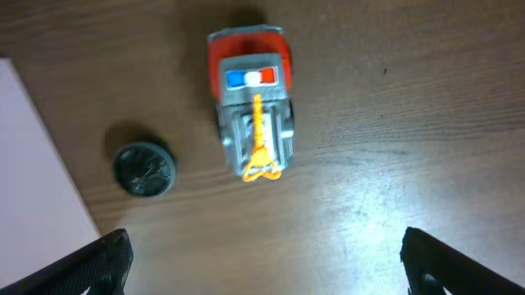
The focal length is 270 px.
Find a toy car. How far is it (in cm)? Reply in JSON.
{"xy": [250, 61], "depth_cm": 16.3}
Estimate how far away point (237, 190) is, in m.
0.26
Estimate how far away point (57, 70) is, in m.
0.22
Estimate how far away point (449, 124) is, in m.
0.26
